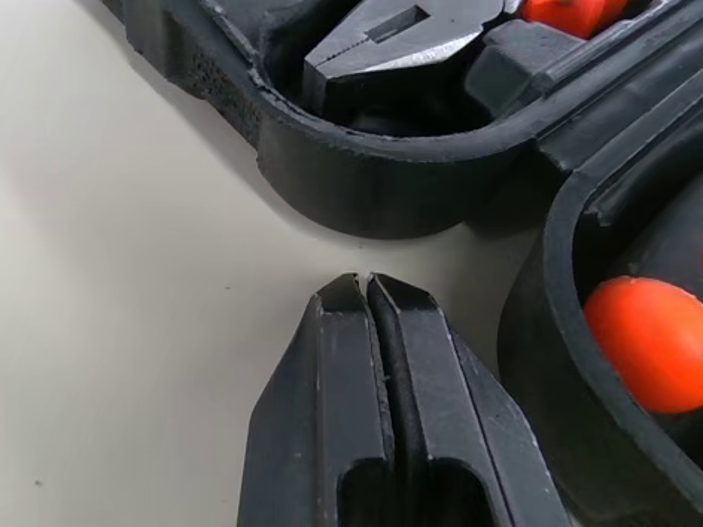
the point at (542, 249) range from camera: 0.080 m
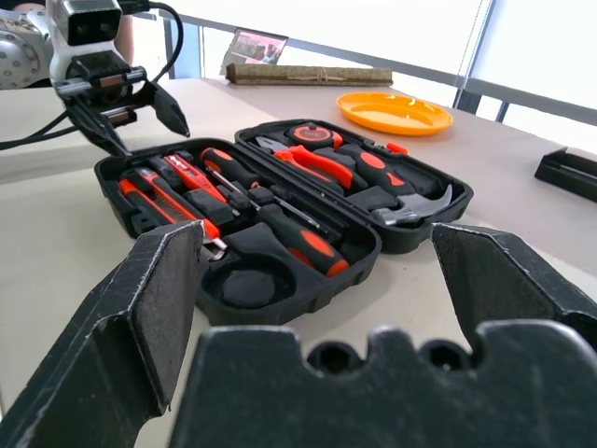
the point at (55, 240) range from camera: 0.284 m
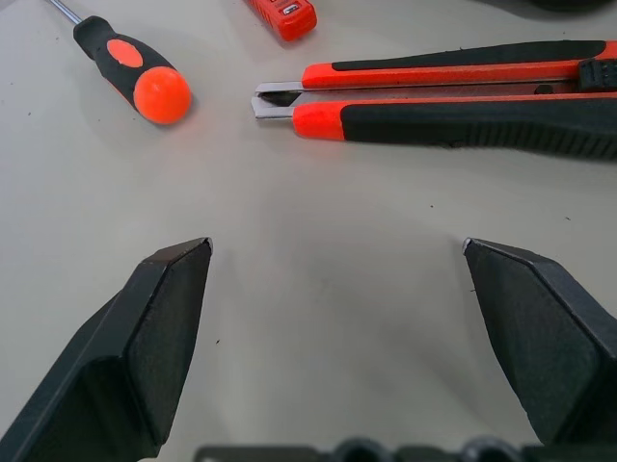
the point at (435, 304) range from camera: 0.102 m
